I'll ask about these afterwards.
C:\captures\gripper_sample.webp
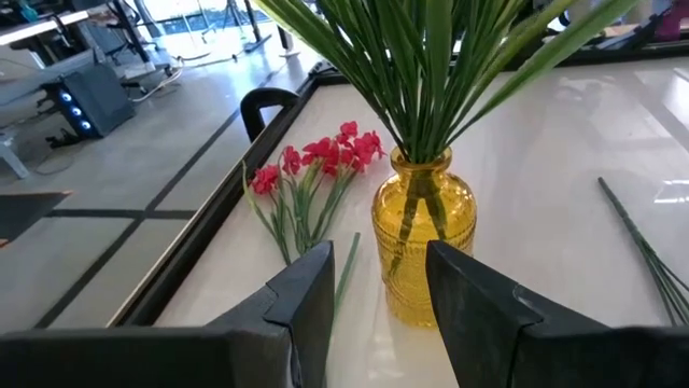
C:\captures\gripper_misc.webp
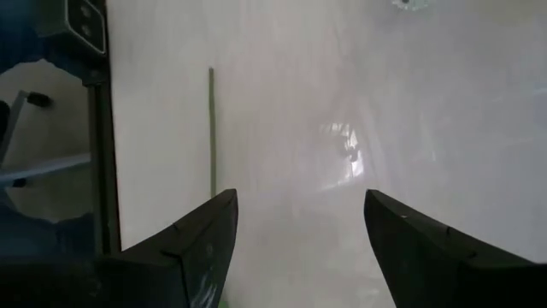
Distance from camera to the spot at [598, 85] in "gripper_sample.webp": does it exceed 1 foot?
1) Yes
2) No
1) Yes
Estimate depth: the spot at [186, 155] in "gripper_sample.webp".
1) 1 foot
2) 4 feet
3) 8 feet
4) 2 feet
3) 8 feet
